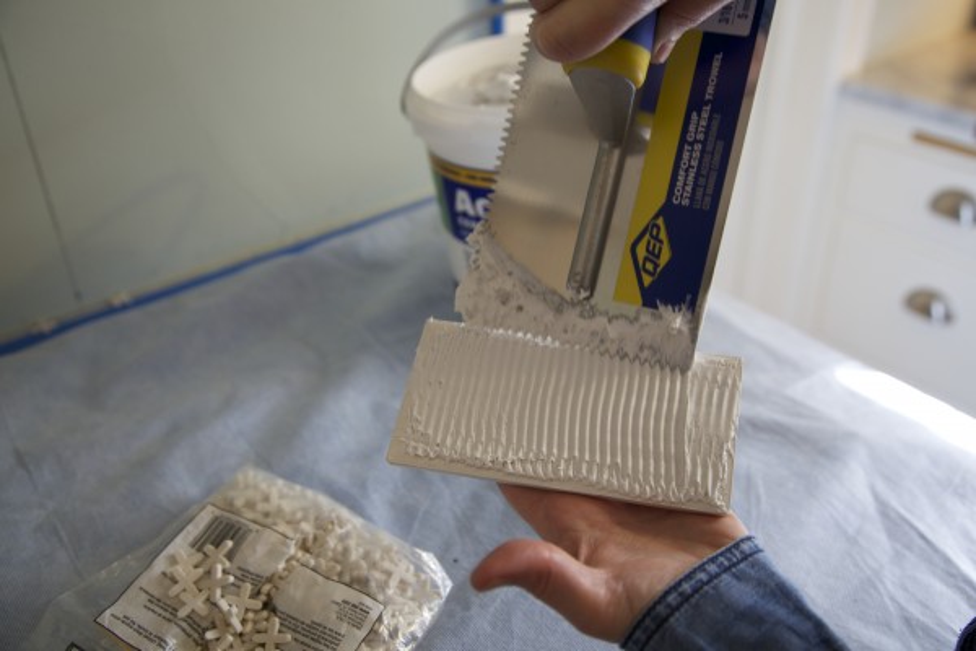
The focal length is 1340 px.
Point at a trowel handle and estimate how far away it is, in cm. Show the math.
Location: (625, 52)
Edges: (566, 72), (656, 26)
Apparent size = √((656 − 566)² + (72 − 26)²) = 101 px
True size ≈ 4.6 cm
Distance = focal length × true size ÷ apparent size = 1340 × 4.6 ÷ 101 = 61.0 cm
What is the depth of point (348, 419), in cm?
76.6
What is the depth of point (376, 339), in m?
0.832
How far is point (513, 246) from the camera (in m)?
0.683
